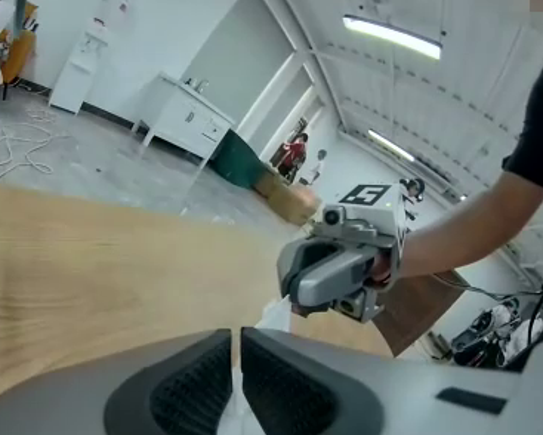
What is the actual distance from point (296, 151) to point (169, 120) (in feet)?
10.251

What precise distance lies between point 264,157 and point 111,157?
146.41 inches

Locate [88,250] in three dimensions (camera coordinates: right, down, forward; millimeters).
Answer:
(-176, 32, 170)

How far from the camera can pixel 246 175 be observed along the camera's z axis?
3.594m

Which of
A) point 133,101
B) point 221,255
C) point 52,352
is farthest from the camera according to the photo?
point 133,101

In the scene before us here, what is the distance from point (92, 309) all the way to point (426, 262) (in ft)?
1.153

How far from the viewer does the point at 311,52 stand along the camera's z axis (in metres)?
3.539

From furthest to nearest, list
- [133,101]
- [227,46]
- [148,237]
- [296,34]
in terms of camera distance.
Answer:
1. [296,34]
2. [227,46]
3. [133,101]
4. [148,237]

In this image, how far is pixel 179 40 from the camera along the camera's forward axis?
6.771ft

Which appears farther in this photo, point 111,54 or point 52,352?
point 111,54

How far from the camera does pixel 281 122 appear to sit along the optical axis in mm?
4569

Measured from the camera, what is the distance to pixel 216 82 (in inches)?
112.84

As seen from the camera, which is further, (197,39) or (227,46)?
(227,46)

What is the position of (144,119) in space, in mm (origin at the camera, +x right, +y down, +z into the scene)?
(-1456, -1178, 2219)

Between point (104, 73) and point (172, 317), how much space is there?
9.061 feet

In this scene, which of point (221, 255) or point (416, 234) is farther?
point (221, 255)

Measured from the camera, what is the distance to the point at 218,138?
2875mm

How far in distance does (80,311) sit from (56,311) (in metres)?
0.018

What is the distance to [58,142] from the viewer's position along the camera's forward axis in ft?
3.317

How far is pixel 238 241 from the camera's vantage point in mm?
440

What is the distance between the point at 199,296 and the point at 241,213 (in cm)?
227.3

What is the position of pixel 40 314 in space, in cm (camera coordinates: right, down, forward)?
(-15.6, 6.8, 9.6)

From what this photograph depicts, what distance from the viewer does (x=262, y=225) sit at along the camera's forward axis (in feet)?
8.828
